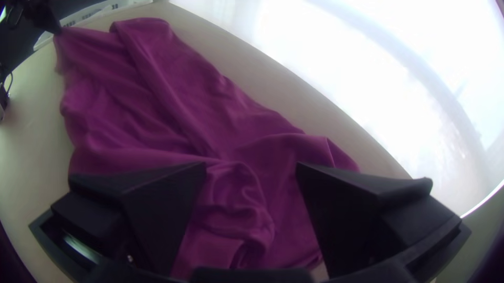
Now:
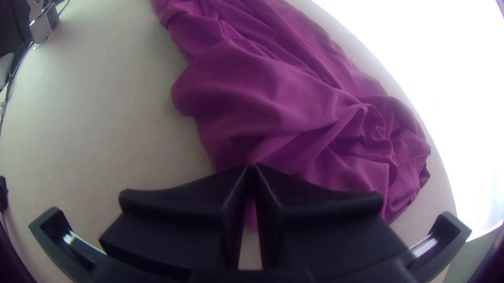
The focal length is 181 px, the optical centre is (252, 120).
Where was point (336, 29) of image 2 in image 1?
[242, 57]
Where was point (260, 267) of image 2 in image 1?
out of view
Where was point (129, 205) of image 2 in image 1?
on the gripper
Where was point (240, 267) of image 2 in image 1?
out of view
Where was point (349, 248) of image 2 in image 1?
on the gripper
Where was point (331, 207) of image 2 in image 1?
on the gripper
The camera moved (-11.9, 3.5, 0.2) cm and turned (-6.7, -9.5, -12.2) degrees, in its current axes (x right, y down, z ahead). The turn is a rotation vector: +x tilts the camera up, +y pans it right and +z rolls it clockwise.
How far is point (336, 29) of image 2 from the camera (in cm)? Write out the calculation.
Same point in image 1: (242, 57)
Lens distortion: too large to triangulate
Depth ≈ 33.2 cm
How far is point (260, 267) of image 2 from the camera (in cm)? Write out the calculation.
Same point in image 1: out of view, so can't triangulate
Depth ≈ 9.9 cm
